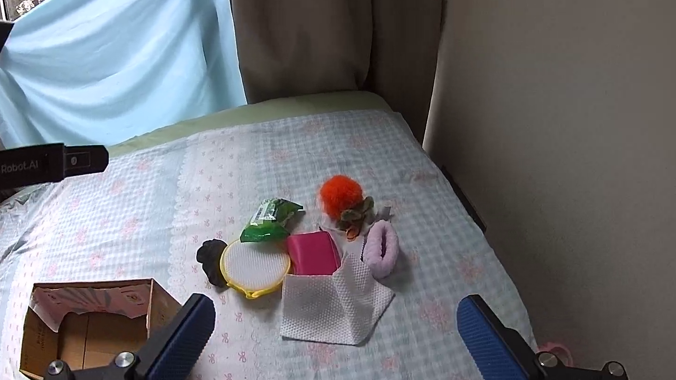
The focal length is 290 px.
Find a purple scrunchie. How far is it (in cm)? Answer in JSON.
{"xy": [382, 247], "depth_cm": 40.9}
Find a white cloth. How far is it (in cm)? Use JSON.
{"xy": [331, 308], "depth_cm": 38.4}
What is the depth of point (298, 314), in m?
0.385
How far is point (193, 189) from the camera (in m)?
0.555
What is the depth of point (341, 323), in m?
0.377
